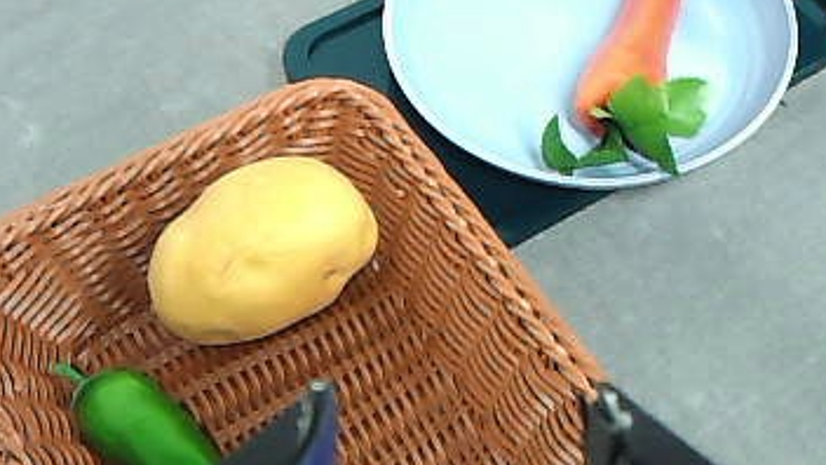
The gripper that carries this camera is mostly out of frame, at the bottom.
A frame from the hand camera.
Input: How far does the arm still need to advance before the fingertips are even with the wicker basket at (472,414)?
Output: 27.1 centimeters
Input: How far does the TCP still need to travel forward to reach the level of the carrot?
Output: 40.0 centimeters
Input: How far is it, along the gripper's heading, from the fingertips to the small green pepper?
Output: 23.6 centimeters
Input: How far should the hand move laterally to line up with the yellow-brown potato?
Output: 7.8 centimeters to the left
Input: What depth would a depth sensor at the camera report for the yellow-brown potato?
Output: 40.5 centimeters
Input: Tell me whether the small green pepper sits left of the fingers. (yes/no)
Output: Yes
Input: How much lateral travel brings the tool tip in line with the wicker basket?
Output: 0.3 centimeters to the right
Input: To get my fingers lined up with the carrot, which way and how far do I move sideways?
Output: 8.1 centimeters to the right
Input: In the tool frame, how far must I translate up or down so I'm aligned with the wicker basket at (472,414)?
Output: 16.0 centimeters down
